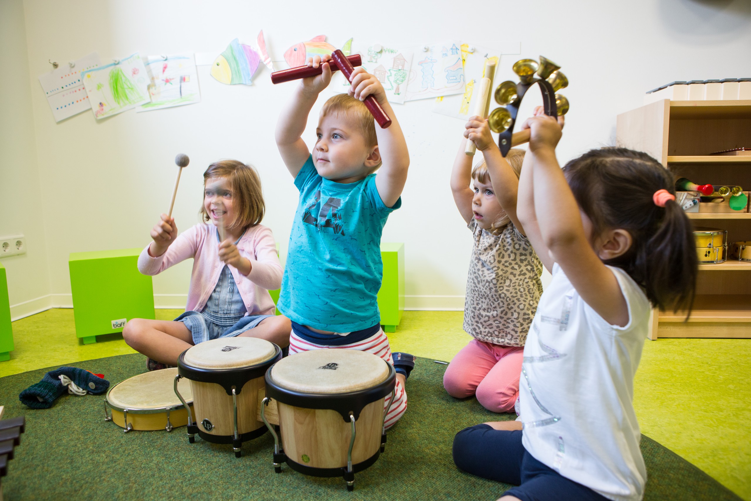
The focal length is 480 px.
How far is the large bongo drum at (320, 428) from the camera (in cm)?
94.6
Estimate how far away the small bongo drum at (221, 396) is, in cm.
108.1
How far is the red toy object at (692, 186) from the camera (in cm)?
197.3
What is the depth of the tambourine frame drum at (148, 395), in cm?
121.2
